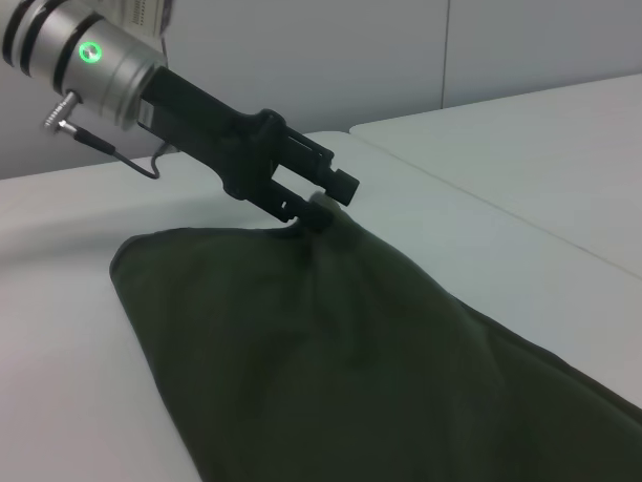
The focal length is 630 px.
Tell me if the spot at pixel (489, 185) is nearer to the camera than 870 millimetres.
yes

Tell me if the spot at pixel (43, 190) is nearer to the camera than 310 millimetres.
no

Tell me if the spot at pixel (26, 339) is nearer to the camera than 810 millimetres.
yes

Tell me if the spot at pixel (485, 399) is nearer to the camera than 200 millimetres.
no

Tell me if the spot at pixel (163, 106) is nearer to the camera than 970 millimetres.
yes

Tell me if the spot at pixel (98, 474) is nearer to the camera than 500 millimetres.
yes

